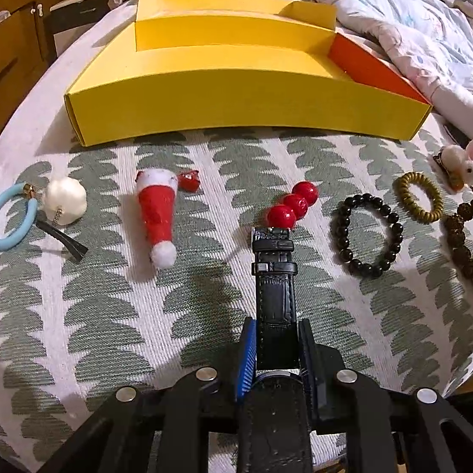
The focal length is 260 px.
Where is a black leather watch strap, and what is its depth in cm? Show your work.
Location: (274, 280)
Opposite edges: (255, 298), (294, 296)
Size in the image = sqrt((294 - 255)**2 + (298 - 296)**2) = 39 px
Actual size ~ 1.8 cm
Distance = focal length * actual size / size in the image = 260 * 1.8 / 39 = 12.0 cm
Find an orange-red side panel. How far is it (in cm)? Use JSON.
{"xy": [373, 67], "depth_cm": 26.2}
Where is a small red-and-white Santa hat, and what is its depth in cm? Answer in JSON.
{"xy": [156, 212], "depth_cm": 14.1}
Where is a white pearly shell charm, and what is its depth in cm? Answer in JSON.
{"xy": [66, 197], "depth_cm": 12.6}
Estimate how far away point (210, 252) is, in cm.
16.3
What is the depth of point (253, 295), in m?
0.158
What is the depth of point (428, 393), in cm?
6.5
